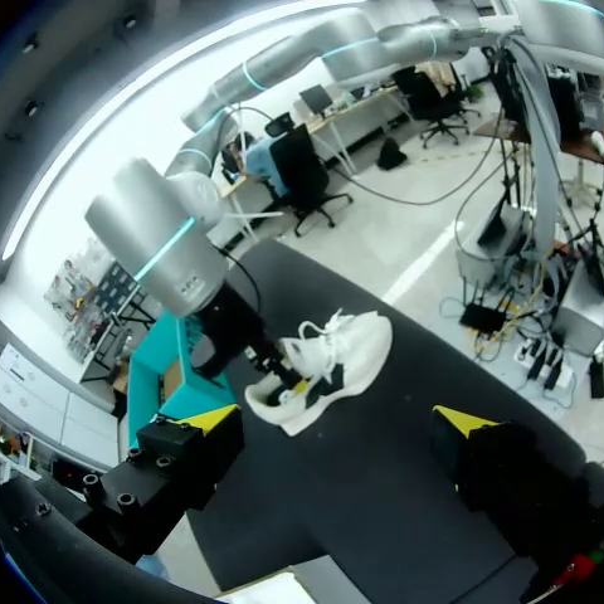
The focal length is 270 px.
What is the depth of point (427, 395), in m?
0.40
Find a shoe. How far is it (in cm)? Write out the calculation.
Pixel: (341, 361)
Opposite edges: (251, 409), (389, 321)
Size in the image = √((389 - 251)² + (409 - 321)²) = 164 px
True size ≈ 27.8 cm
Depth = focal length · true size / size in the image = 270 · 27.8 / 164 = 45.8 cm
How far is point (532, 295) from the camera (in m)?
0.96
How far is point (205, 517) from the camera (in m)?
0.40
